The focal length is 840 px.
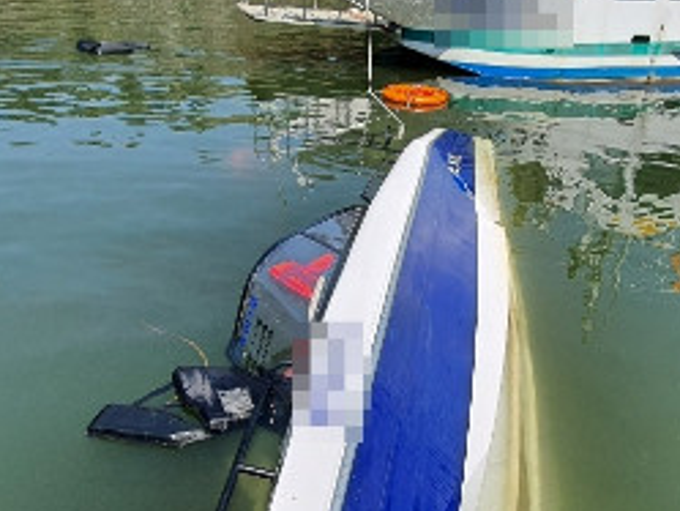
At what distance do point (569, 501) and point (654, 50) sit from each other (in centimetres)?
1125

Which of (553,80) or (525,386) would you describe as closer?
(525,386)

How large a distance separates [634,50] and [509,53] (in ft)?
7.03

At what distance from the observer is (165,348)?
5782 mm

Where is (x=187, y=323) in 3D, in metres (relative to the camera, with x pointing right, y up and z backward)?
(-1.06, -0.50, -6.10)

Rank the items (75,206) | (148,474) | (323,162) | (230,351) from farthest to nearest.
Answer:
(323,162)
(75,206)
(230,351)
(148,474)

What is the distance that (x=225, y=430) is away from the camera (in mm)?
4807

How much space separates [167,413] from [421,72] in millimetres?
10995

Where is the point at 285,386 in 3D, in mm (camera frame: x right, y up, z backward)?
(-293, -763, -4853)

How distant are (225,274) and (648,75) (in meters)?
9.93

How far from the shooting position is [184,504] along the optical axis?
4.39 meters

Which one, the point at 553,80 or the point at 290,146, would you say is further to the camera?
the point at 553,80

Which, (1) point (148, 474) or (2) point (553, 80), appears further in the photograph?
(2) point (553, 80)

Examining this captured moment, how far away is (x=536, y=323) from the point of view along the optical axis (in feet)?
20.7

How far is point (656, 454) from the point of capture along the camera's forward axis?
481 centimetres

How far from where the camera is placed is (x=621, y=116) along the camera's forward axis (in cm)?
1268

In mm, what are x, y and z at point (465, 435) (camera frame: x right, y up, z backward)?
(623, -882, -4013)

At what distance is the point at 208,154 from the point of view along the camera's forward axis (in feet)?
32.2

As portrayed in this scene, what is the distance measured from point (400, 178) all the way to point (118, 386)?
250 cm

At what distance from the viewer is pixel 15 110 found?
36.2 ft

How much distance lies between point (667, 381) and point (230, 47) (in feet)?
38.2

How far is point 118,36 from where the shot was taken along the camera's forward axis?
15698 mm

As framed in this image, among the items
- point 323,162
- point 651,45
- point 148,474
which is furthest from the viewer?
point 651,45
